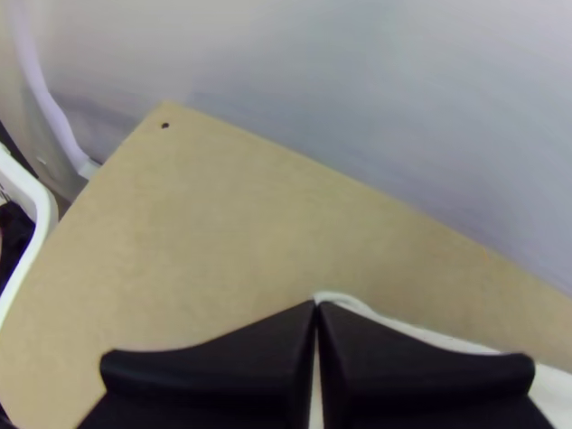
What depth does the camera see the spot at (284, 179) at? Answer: 23.3 centimeters, roughly.
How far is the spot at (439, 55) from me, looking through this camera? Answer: Its depth is about 17.5 centimeters.
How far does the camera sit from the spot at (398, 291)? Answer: Roughly 19.8 centimeters.
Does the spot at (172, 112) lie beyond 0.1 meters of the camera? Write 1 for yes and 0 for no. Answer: 1
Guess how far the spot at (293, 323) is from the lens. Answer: 7.7 centimeters.
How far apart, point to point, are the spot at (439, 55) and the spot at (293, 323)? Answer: Approximately 19.7 centimeters.
